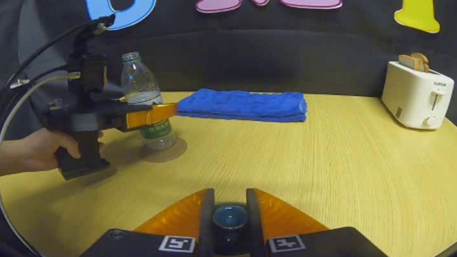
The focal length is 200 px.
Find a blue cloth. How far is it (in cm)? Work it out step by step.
Pixel: (209, 104)
Endpoints: (177, 103), (306, 107)
Size in the image = √((306 - 177)² + (107 - 103)²) = 129 px
Actual size ≈ 36.1 cm
Distance = focal length · actual size / size in the image = 200 · 36.1 / 129 = 56.0 cm
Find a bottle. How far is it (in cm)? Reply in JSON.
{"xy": [138, 81], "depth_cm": 31.1}
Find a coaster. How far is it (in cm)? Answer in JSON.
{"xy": [155, 156], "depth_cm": 38.6}
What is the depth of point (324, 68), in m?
0.551
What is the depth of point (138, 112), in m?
0.266
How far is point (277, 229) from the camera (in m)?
0.085
